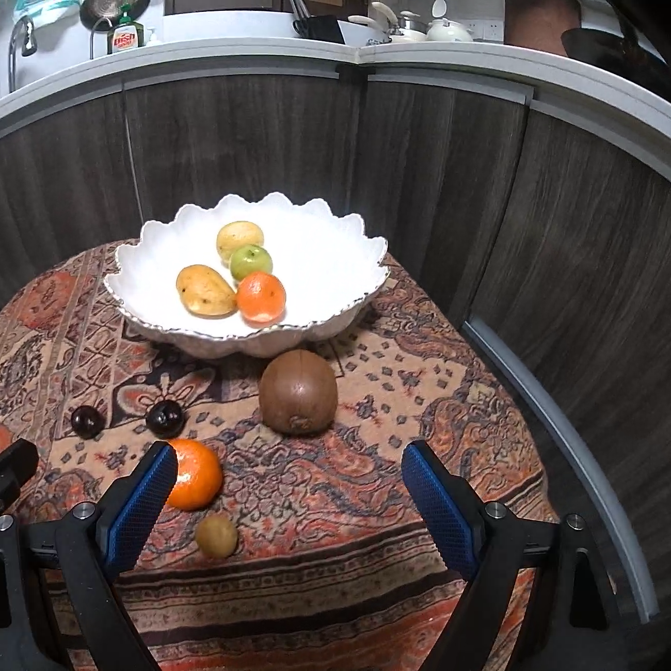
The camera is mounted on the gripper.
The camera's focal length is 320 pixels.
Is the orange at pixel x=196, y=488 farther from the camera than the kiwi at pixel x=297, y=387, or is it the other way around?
kiwi

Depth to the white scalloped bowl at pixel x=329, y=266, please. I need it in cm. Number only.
35.8

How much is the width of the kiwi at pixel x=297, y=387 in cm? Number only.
5.3

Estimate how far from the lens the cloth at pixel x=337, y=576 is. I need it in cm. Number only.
15.6

